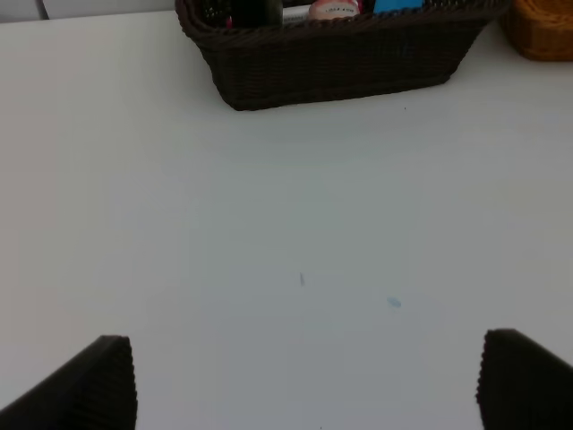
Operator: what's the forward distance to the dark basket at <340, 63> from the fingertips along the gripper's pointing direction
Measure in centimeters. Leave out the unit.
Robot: 39.8
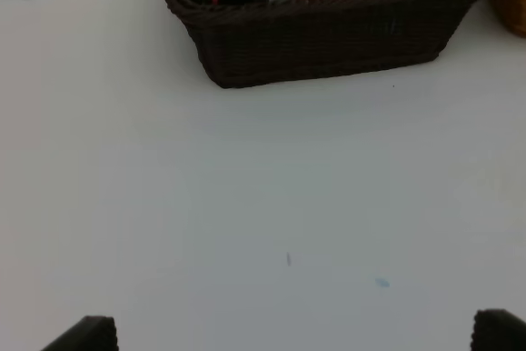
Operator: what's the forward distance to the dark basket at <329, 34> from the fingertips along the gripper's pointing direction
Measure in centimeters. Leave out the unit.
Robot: 39.5
